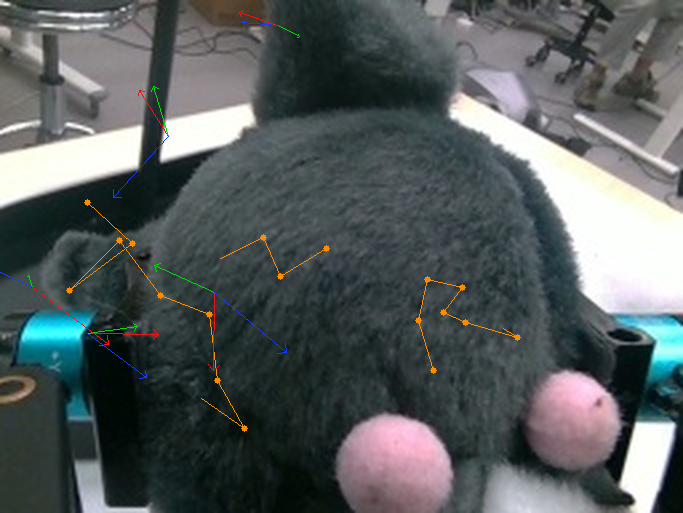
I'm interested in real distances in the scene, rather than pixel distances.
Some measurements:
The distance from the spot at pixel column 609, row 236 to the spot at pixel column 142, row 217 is 40 cm.
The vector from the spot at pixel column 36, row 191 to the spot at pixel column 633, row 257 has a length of 47 cm.
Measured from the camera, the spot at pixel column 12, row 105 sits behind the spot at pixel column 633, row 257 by 105 cm.
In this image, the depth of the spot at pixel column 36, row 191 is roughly 36 cm.
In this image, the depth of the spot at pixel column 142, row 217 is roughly 35 cm.
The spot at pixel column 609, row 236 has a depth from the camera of 53 cm.
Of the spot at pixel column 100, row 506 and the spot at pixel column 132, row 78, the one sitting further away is the spot at pixel column 132, row 78.
